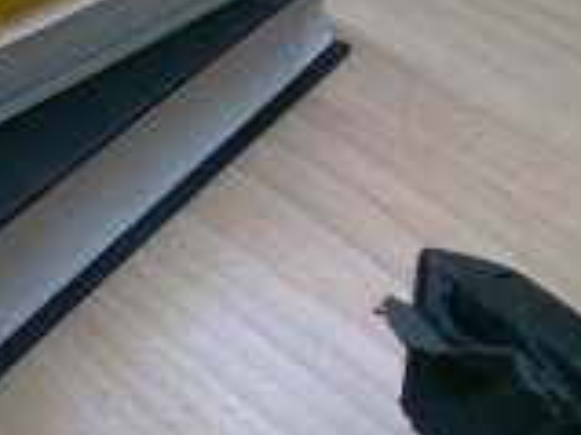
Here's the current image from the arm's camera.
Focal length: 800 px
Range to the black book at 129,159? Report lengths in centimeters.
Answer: Approximately 16.2 centimeters.
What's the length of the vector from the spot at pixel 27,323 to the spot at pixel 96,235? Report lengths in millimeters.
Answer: Roughly 24 millimeters in a straight line.
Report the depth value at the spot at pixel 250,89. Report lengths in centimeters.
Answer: About 19.4 centimeters from the camera.
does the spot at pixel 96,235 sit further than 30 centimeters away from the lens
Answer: no
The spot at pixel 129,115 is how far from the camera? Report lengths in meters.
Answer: Roughly 0.145 meters from the viewpoint.
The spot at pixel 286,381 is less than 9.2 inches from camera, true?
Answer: yes
